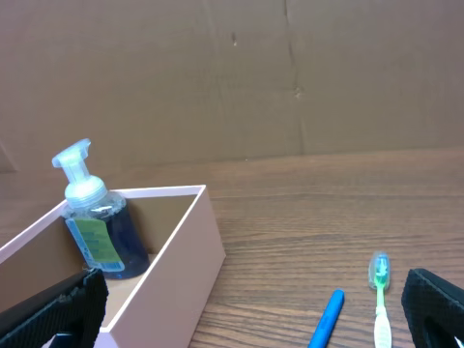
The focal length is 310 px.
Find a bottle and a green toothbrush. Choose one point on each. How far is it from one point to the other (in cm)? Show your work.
Bottle: at (95, 214), depth ≈ 35.2 cm
Green toothbrush: at (379, 264), depth ≈ 31.2 cm
Gap across the image ≈ 30.7 cm
Depth gap = 35.2 - 31.2 = 4.0 cm
Straight-line distance = √(gap across the image² + depth gap²) = √(30.7² + 4.0²) = 31.0 cm
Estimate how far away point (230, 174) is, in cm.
61.5
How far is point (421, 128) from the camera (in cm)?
55.1
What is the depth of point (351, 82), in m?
0.55
